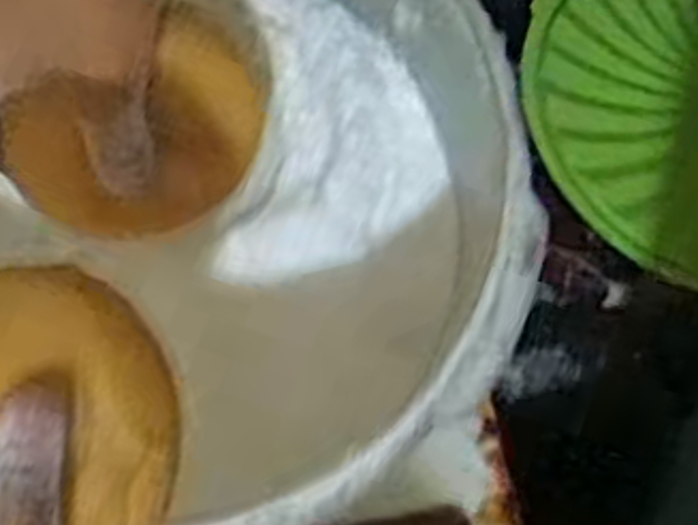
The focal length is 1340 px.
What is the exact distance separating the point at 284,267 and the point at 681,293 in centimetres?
28.2

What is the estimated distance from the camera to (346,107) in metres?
0.53

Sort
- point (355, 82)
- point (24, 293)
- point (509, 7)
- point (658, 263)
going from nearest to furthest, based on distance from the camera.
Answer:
point (24, 293) → point (355, 82) → point (658, 263) → point (509, 7)

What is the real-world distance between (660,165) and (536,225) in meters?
0.33

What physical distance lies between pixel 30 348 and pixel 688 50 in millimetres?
563

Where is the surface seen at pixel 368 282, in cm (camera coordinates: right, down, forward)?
(0.8, 0.8, 54.2)

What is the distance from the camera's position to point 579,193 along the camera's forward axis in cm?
72.4

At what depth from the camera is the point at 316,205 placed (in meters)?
0.54

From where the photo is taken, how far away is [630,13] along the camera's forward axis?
775mm

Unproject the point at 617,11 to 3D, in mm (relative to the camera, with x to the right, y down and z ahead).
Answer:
(158, -148, 776)

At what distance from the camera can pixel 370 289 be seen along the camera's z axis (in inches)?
21.37

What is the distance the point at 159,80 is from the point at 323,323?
133 mm

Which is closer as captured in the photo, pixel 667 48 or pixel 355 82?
pixel 355 82

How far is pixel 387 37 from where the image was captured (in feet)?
1.73

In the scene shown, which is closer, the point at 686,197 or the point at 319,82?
the point at 319,82

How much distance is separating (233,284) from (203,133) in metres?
0.08

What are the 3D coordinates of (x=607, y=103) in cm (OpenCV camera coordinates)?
(14.6, -9.0, 74.9)

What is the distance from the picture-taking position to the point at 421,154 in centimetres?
53.5

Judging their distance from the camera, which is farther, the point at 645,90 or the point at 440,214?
the point at 645,90

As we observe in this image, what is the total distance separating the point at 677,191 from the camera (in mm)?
732

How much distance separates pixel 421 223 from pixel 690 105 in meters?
0.29

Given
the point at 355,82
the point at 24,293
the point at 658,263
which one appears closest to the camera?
the point at 24,293

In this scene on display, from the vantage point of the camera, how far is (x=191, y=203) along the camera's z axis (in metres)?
0.49
